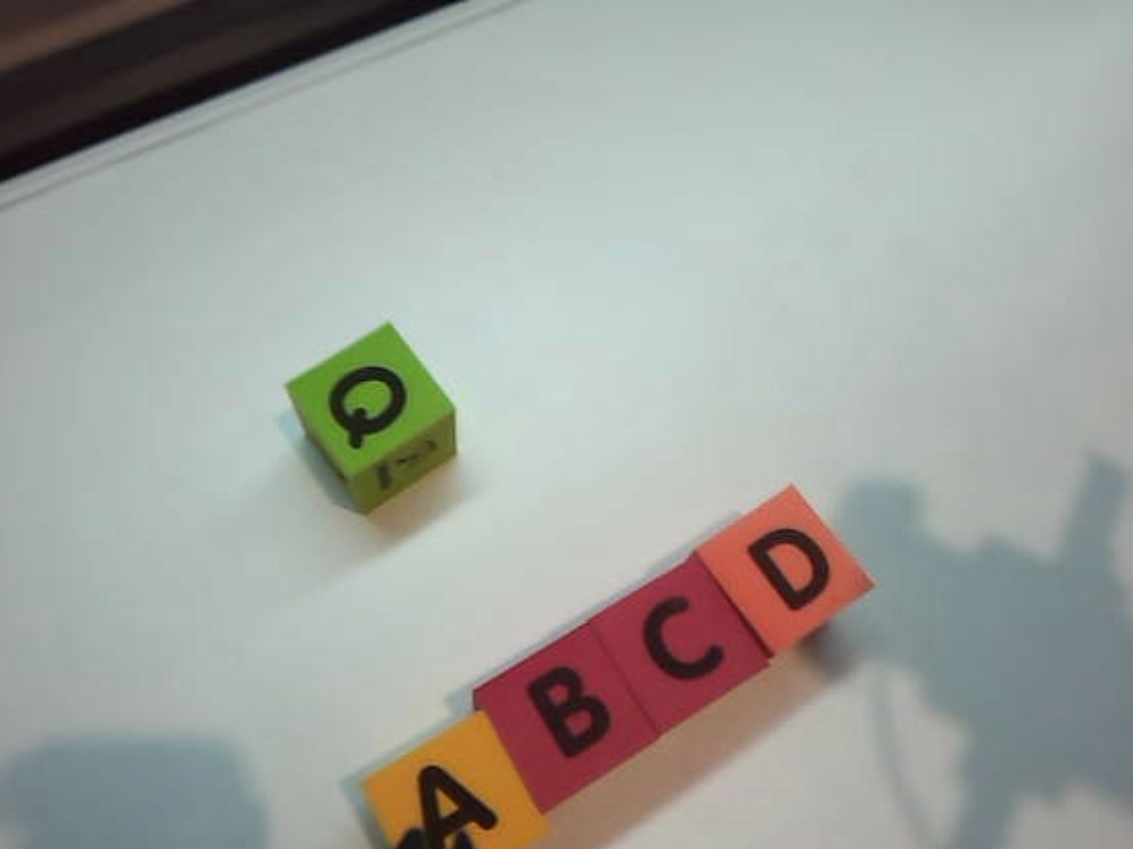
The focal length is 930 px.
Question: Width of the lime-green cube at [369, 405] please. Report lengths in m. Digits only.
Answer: 0.05

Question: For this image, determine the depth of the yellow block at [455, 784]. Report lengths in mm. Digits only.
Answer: 330

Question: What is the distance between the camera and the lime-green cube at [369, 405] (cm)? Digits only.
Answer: 38

